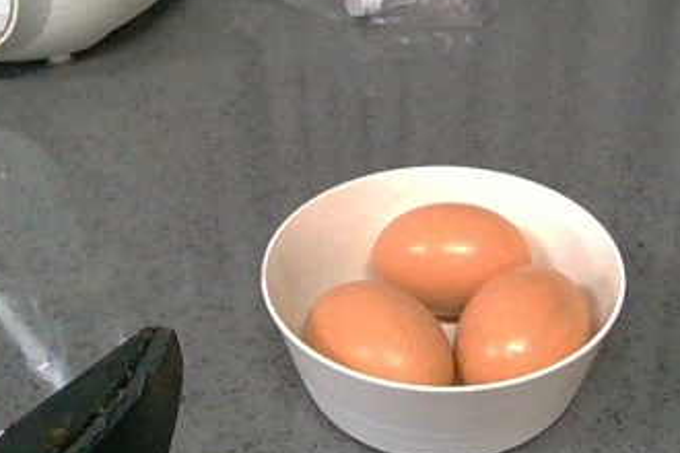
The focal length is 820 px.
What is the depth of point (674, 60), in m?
0.55
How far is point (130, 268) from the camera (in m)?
0.34
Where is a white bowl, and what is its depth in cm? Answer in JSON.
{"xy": [320, 248], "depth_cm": 29.7}
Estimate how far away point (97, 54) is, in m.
0.53
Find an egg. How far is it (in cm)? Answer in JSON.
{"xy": [526, 320], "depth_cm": 25.2}
